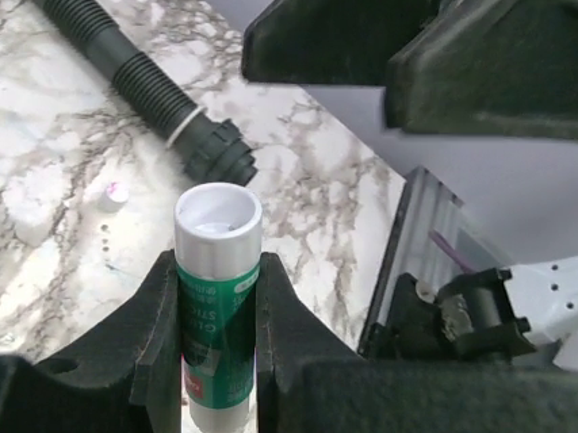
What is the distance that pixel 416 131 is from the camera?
0.283 feet

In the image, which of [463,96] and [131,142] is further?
[131,142]

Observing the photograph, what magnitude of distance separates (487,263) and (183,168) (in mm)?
494

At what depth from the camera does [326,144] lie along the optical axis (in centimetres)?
70.0

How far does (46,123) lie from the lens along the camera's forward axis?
45.7 centimetres

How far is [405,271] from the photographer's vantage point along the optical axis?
2.192 ft

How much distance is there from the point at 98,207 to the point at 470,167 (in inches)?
21.06

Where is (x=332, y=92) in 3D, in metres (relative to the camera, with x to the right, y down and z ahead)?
(0.060, -0.173, 0.741)

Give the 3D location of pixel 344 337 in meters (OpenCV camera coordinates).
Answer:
(0.056, 0.124, 0.557)

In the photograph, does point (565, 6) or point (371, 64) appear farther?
point (371, 64)

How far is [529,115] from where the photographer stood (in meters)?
0.096

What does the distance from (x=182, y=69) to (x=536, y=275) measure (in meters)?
0.420

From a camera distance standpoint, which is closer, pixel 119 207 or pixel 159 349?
pixel 159 349

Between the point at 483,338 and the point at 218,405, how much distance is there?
1.313 ft

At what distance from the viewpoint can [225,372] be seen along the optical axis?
12.8 cm

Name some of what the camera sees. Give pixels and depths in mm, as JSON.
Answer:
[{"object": "white cap", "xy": [218, 252], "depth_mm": 108}, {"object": "black ribbed hose", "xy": [69, 3], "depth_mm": 489}]

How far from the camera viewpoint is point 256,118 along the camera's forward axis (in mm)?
638

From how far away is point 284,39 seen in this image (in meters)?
0.123
